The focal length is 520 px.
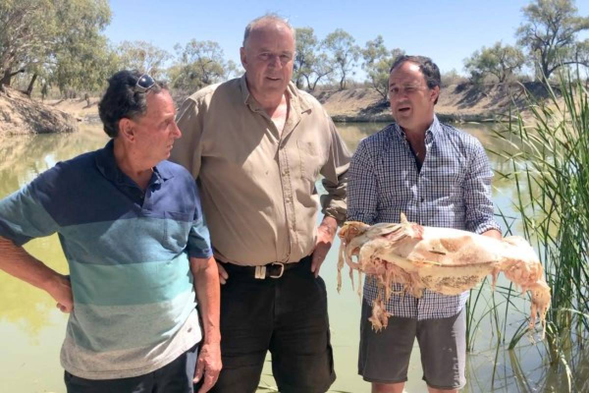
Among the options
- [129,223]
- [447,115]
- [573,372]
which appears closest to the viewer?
[129,223]

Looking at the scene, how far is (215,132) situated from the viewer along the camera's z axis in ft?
7.49

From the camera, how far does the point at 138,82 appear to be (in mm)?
1748

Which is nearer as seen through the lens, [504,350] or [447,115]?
[504,350]

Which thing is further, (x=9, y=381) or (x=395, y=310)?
(x=9, y=381)

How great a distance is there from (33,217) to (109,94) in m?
0.48

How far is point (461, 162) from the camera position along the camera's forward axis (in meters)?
2.26

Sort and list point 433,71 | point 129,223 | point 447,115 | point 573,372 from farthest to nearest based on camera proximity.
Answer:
point 447,115 > point 573,372 > point 433,71 > point 129,223

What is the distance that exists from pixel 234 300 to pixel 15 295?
422 centimetres

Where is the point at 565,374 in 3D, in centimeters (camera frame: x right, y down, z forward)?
(189, 124, 361)

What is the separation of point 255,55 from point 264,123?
302 millimetres

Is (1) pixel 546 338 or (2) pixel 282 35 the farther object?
(1) pixel 546 338

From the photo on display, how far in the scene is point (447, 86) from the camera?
1898 inches

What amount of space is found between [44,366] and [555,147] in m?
4.05

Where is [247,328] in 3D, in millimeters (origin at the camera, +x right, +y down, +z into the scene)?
(-213, 601, 2342)

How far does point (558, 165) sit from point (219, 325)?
7.55ft

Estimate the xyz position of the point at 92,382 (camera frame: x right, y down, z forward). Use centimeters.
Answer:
(-68, 62, 172)

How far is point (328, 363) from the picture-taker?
2539 mm

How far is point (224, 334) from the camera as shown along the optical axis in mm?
2334

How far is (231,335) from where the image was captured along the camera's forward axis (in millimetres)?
2328

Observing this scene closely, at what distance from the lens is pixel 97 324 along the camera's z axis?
5.67ft

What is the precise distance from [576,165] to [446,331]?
1.46 meters

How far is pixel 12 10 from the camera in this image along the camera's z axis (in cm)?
2620
